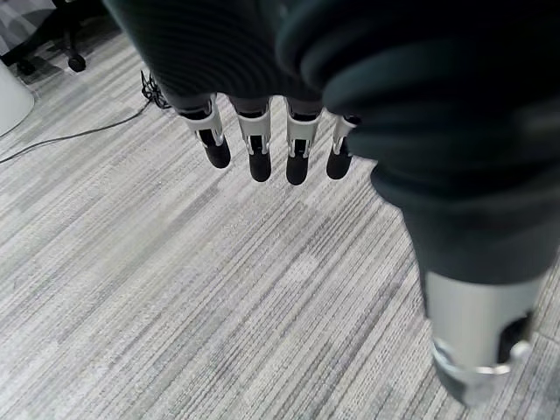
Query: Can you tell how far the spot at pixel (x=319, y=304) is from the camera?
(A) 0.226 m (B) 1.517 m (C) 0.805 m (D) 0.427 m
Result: D
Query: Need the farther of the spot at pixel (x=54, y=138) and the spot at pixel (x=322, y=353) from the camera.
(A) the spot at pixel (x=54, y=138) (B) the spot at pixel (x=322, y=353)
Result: A
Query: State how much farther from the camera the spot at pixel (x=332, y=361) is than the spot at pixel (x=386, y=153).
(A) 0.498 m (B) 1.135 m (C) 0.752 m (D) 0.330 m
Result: D
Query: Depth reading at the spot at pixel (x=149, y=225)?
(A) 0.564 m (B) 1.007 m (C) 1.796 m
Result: A
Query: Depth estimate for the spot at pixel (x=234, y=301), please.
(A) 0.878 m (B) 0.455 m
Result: B
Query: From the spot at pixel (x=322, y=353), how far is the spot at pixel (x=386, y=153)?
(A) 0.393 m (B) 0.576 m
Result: A
